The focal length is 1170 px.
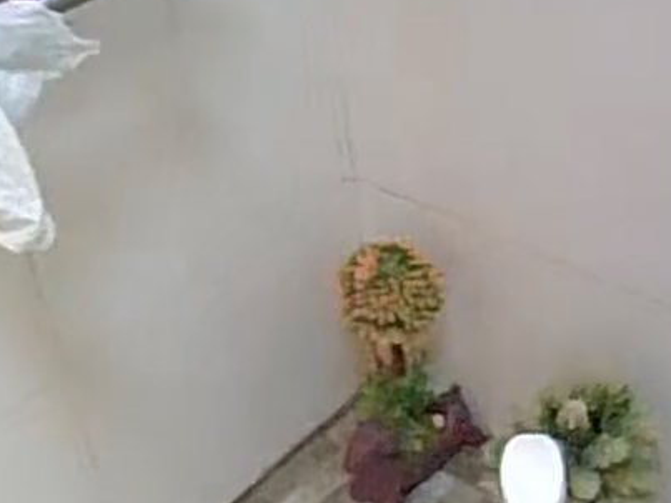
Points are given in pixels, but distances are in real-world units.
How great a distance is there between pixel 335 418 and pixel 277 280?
155mm

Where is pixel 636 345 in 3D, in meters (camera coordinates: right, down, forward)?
(0.214, 0.067, 0.826)

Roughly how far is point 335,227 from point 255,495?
0.226 meters

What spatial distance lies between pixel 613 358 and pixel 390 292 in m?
0.166

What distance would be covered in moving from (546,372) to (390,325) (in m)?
0.124

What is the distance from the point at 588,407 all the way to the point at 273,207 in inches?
10.76

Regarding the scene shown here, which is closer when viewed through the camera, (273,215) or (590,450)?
(590,450)

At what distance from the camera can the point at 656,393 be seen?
822 mm

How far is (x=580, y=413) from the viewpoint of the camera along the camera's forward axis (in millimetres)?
761

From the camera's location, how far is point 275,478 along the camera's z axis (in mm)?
976

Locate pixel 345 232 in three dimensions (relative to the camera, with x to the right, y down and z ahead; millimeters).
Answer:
(9, -16, 974)

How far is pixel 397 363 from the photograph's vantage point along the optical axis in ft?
3.035

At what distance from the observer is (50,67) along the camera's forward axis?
566mm

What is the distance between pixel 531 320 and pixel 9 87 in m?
0.459

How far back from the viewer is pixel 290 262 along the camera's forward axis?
92.9cm

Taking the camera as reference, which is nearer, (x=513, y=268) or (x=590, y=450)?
(x=590, y=450)

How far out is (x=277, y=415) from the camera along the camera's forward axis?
973 millimetres

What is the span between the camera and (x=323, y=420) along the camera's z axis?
101.2cm

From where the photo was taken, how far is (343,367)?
1.027 m

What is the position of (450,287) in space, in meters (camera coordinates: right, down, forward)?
(0.091, 0.028, 0.921)
